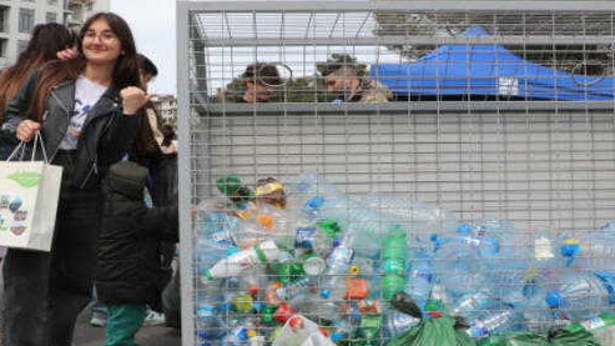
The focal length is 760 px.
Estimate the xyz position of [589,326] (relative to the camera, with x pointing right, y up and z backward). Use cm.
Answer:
(138, -75, -374)

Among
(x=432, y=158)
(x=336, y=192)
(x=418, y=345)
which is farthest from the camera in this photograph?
(x=432, y=158)

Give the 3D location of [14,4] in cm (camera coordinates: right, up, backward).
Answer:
(-2522, 1449, -6449)

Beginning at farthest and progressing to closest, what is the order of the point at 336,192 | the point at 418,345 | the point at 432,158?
the point at 432,158 → the point at 336,192 → the point at 418,345

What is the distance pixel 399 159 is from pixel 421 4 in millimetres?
1454

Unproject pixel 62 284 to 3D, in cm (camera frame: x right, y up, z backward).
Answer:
(-124, -56, -383)

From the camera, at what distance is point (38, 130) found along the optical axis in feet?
11.3

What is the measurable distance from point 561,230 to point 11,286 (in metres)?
2.92

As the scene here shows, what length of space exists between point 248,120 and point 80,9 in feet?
240

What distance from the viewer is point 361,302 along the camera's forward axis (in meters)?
3.61

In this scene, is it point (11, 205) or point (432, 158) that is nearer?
point (11, 205)

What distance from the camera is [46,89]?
142 inches

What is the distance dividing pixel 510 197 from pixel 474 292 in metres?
1.19

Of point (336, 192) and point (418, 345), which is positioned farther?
point (336, 192)

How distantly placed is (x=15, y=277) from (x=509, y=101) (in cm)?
306

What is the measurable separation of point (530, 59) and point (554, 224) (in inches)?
45.1

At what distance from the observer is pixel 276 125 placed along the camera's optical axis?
4318mm

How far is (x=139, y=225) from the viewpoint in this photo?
4.23 meters

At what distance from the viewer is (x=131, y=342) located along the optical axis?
175 inches

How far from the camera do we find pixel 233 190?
3.91m

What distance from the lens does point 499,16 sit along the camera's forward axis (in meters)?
3.85

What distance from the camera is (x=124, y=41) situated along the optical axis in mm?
3753

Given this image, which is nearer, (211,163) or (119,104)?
(119,104)
